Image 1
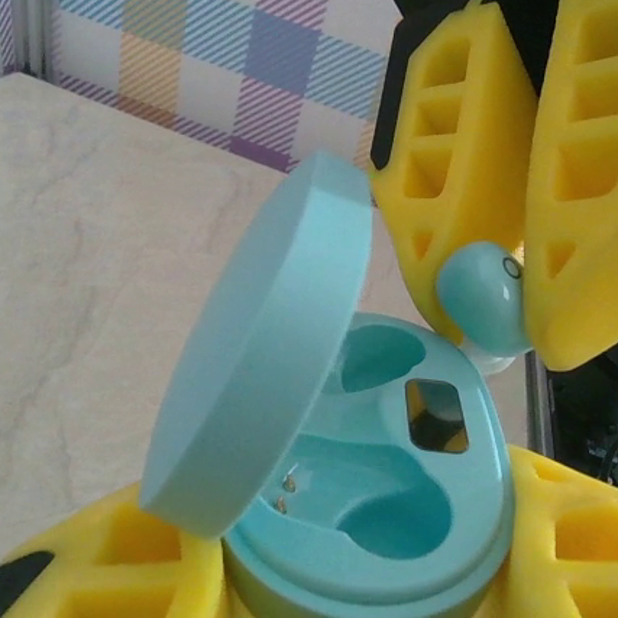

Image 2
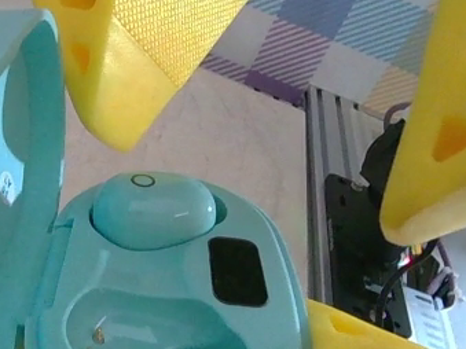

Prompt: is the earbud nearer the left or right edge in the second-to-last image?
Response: Right

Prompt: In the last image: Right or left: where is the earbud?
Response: Left

